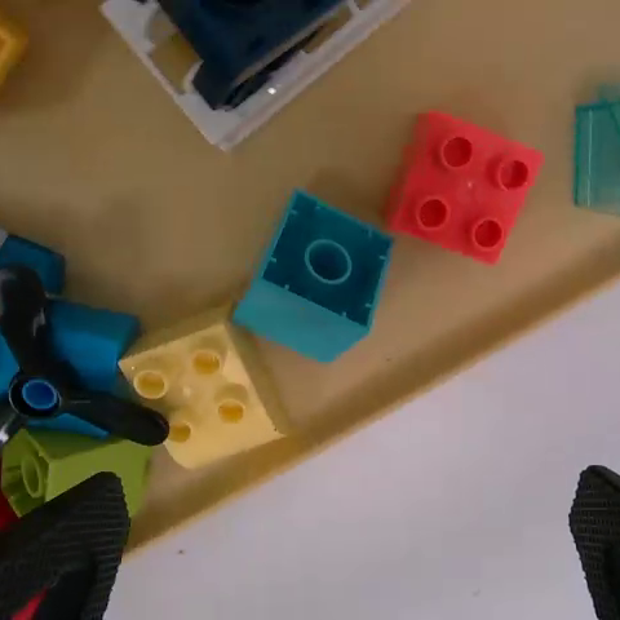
Prompt: With pixel rows counted downward from the top edge, which has the smaller row number, the black propeller or the red block seen at x=464, y=187?
Options: the black propeller | the red block
Response: the red block

Prompt: Swinging the camera right or left: which one points it more at the black propeller?
Options: left | right
Response: left

Prompt: If the camera pans right, will the black propeller drift toward the middle of the frame?
Options: yes | no
Response: no

